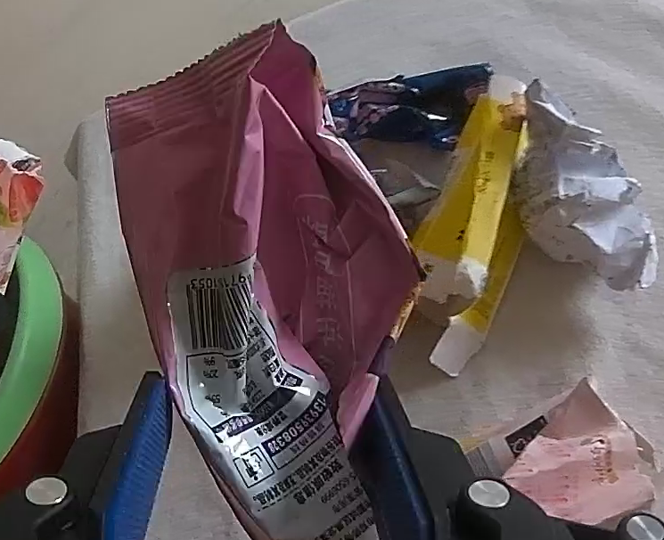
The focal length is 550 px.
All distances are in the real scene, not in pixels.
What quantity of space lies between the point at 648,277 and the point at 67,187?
67.7cm

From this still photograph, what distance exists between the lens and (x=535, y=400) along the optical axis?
0.783 ft

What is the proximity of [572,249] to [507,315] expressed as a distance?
0.154 ft

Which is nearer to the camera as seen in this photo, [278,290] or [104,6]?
[278,290]

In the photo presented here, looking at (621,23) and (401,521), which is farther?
(621,23)

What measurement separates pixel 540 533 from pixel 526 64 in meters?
0.326

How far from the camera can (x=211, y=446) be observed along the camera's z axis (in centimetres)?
10.8

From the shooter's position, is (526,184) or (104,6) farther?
(104,6)

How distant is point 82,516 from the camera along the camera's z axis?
73 millimetres

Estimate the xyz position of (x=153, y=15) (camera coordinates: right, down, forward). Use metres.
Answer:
(-0.219, -0.323, 0.614)

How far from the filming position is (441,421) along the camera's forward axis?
0.246 metres

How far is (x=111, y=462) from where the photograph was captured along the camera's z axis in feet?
0.278

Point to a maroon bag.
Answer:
[262, 234]

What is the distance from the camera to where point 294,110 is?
0.353 feet

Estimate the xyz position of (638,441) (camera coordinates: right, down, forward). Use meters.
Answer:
(0.134, 0.073, 0.201)

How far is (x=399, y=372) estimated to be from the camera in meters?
0.261

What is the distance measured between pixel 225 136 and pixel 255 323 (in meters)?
0.038

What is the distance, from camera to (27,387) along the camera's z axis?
0.274 metres
